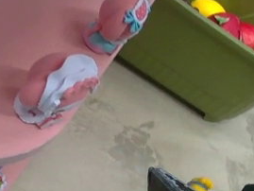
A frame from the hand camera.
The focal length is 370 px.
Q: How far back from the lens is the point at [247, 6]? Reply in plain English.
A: Somewhere near 31.1 inches.
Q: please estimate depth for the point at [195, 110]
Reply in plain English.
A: Roughly 27.1 inches from the viewpoint.
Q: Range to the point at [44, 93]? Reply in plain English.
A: Around 8.5 inches.
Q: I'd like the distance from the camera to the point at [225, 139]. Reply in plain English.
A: Its depth is about 27.2 inches.
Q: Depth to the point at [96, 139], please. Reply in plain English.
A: Around 20.9 inches.
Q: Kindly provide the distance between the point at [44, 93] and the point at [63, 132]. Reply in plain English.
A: Somewhere around 11.7 inches.
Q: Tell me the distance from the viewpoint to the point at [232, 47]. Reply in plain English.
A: 21.4 inches or so.
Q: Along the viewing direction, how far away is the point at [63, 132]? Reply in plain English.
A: 20.0 inches.
